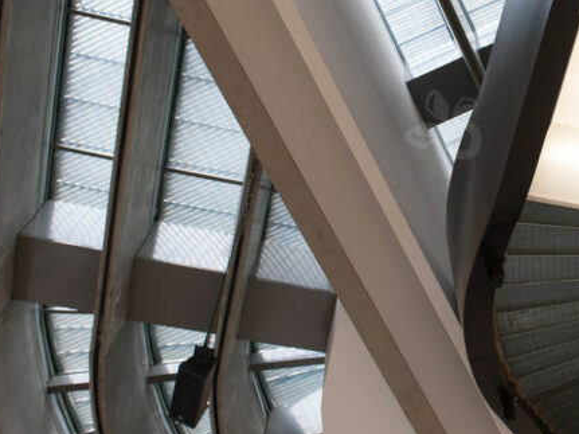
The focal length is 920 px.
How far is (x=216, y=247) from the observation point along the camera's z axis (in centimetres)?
893

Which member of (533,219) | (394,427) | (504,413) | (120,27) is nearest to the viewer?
(533,219)

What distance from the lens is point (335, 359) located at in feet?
23.4

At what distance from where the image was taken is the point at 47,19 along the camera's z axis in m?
7.62

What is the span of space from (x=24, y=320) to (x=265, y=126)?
5932mm

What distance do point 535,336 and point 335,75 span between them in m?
2.07

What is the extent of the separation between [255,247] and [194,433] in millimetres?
4767

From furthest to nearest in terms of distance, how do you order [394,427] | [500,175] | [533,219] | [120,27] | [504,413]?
[120,27]
[394,427]
[504,413]
[533,219]
[500,175]

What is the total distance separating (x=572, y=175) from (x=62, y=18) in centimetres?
525

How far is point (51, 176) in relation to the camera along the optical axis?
9.24 m

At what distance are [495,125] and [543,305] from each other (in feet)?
6.07

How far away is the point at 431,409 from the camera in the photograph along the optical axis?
636 cm

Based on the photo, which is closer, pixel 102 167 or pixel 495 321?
pixel 495 321

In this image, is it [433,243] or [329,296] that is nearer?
[433,243]

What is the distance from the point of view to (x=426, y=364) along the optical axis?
6215 millimetres

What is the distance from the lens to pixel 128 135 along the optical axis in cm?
713

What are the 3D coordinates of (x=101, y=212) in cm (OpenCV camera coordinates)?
(-177, -6, 931)

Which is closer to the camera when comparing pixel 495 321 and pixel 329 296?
pixel 495 321

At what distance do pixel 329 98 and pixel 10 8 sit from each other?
2.88 m

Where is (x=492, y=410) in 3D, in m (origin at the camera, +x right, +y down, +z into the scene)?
(1.32, 1.25, 5.98)

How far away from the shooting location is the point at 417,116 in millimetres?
7784

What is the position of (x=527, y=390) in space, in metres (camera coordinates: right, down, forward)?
(1.56, 1.14, 6.01)

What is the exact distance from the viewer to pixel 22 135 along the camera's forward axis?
811cm
